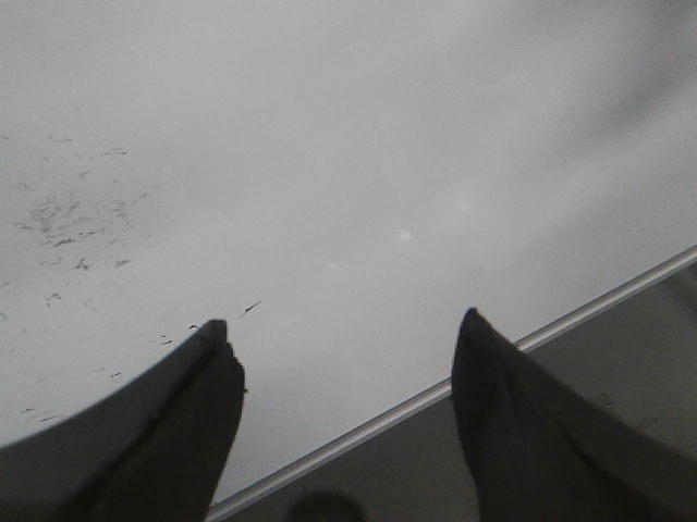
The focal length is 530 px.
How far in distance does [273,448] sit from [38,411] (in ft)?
0.531

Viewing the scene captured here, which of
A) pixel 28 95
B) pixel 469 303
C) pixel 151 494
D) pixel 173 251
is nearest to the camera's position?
pixel 151 494

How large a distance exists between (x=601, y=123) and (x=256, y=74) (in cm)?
23.6

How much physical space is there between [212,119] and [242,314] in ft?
0.416

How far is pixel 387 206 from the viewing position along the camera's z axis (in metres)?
0.341

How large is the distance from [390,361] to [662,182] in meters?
0.248

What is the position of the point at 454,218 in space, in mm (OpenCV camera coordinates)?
(71, -13, 361)

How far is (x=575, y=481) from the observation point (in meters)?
0.071

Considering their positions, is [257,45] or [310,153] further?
[310,153]

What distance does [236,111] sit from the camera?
28.4 cm

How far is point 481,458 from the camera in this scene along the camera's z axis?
4.03 inches

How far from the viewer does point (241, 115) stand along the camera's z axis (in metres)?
0.286

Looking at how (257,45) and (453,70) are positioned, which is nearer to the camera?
(257,45)

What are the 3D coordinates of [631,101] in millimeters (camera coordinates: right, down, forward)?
(191, -92, 365)

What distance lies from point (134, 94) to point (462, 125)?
18.8cm

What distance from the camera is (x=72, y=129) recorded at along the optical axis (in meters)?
0.260

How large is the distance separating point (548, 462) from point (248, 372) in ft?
1.008

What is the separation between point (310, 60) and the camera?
0.285m

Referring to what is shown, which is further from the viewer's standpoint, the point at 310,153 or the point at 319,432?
the point at 319,432

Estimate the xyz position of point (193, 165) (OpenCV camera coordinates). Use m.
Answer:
(-0.084, -0.038, 0.289)

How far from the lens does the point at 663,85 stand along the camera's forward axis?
1.205 feet

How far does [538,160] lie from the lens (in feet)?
1.189

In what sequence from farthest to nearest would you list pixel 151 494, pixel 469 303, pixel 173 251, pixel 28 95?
pixel 469 303
pixel 173 251
pixel 28 95
pixel 151 494
